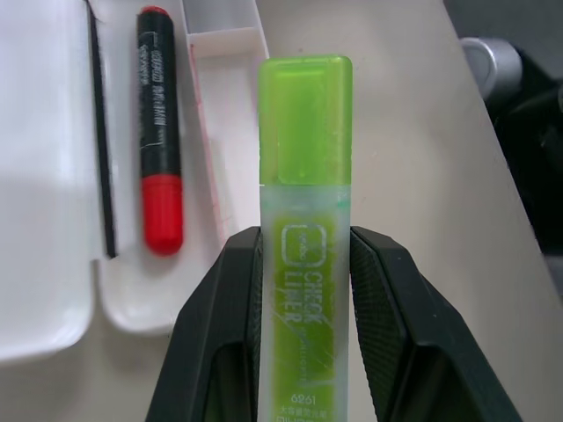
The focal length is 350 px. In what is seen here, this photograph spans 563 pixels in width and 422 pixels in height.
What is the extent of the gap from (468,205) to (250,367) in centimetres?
15.1

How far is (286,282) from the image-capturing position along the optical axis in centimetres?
9.4

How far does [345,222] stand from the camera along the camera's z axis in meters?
0.094

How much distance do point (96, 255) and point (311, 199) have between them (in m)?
0.092

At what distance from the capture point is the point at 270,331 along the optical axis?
0.308ft

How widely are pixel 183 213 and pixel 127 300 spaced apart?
4.4cm

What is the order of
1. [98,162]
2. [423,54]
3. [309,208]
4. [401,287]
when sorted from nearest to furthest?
[401,287], [309,208], [98,162], [423,54]

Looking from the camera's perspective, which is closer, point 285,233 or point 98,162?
point 285,233

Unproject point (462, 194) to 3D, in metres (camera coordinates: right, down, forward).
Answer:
(0.091, -0.009, 0.173)

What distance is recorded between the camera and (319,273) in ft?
0.304

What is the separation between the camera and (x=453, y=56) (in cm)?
19.5

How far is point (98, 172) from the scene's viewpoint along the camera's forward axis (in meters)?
0.143

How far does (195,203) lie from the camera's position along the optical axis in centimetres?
16.0

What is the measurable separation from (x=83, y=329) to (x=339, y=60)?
0.118 metres

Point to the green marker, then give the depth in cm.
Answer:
(304, 220), 9.3 cm

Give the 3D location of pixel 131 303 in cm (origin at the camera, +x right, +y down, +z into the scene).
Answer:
(-6.2, 3.8, 14.2)

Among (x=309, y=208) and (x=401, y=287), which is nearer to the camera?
(x=401, y=287)

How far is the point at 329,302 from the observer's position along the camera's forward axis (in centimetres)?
9.3
